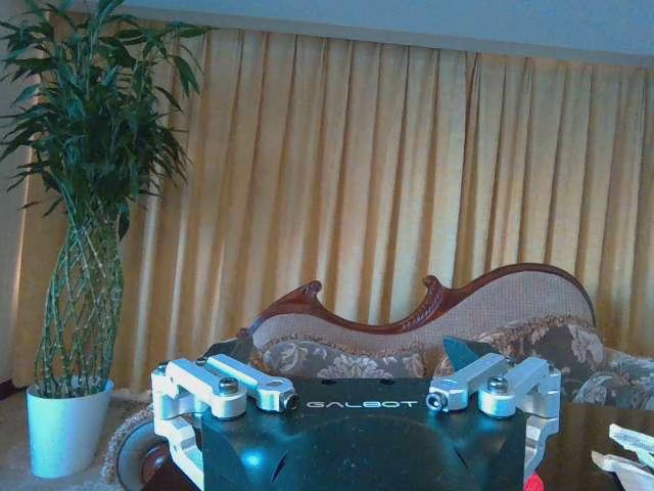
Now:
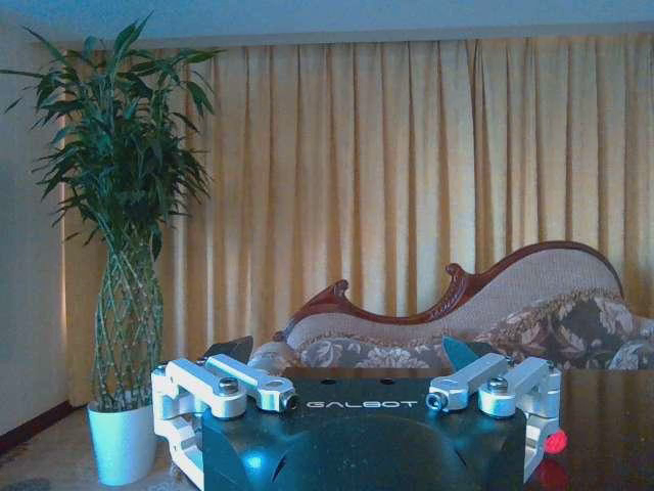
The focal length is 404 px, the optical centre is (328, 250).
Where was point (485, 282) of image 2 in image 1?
[461, 298]
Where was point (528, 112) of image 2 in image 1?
[520, 131]
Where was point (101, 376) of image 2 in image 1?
[46, 359]
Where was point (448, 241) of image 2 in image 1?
[427, 253]
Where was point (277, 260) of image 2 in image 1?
[251, 254]
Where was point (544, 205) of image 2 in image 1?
[526, 226]
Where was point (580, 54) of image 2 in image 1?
[576, 81]
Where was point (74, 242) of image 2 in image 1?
[31, 212]
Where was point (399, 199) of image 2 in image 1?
[382, 205]
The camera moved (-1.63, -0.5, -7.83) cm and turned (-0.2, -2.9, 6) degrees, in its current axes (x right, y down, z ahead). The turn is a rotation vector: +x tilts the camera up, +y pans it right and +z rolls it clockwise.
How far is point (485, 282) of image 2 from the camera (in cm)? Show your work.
In image 1: (461, 298)
Lens distortion: small
With the camera's turn undone = (461, 298) rotated by (0.2, 2.9, -6) degrees = (488, 282)
Parallax in x = 488 - 485 = 3 px, too small to triangulate
Depth ≈ 198.7 cm
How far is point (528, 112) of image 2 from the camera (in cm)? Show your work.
In image 1: (520, 131)
Lens distortion: small
With the camera's turn undone = (520, 131) rotated by (0.2, 2.9, -6) degrees = (532, 105)
Parallax in y = 105 - 112 = -7 px, too small to triangulate
Depth ≈ 250.8 cm
